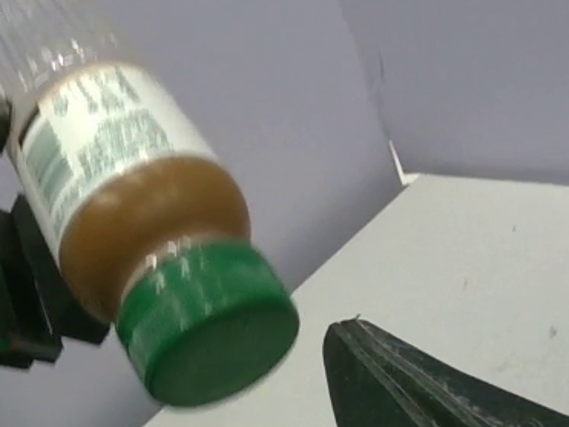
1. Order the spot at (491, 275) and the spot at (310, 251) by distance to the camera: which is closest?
spot at (491, 275)
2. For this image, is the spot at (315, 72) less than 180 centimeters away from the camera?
yes
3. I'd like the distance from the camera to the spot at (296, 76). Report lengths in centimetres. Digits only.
87.5
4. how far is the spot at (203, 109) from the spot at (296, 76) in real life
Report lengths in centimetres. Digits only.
14.9
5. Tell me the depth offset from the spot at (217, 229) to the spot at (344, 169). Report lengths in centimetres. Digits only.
78.7
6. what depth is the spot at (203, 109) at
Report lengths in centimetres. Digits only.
78.8
